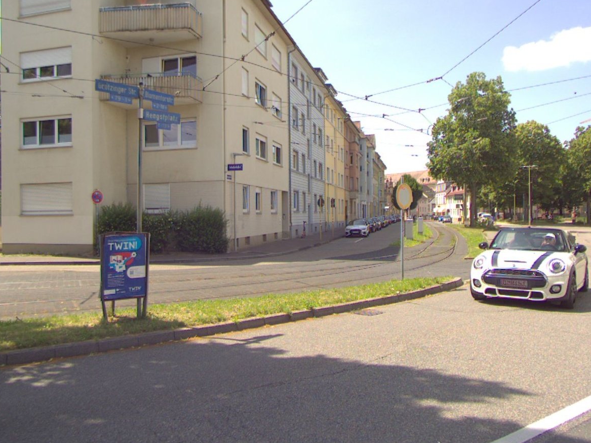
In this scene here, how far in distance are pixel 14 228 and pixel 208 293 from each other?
52.6 ft

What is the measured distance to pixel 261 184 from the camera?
29.6m

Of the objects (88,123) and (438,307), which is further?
(88,123)

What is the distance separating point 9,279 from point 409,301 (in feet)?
34.4

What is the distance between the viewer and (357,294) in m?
9.39

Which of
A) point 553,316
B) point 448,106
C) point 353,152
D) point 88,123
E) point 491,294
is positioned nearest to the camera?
point 553,316

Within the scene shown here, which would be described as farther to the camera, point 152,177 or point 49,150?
point 152,177

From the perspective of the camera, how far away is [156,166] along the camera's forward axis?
23815 mm

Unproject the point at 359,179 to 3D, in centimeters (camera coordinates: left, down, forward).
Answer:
(-998, -638, 8064)

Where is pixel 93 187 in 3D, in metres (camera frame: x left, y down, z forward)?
(9.11, -1.46, 21.71)

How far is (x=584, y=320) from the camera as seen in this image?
25.3 feet

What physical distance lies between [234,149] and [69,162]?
26.2 feet

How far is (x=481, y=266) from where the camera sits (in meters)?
9.98

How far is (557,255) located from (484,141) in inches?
1942

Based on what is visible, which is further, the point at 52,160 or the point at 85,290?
the point at 52,160

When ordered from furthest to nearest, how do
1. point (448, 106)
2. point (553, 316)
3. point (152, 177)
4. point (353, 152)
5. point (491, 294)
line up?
point (353, 152) → point (448, 106) → point (152, 177) → point (491, 294) → point (553, 316)

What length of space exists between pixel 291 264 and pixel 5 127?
1579 cm

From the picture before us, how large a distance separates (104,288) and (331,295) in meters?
4.05

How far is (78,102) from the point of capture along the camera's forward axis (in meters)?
21.5

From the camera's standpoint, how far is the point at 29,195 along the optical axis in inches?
881

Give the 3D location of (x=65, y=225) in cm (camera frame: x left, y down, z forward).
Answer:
(1052, 18, 2186)

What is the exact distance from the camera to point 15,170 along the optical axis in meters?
22.3

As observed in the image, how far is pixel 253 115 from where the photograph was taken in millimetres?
28267
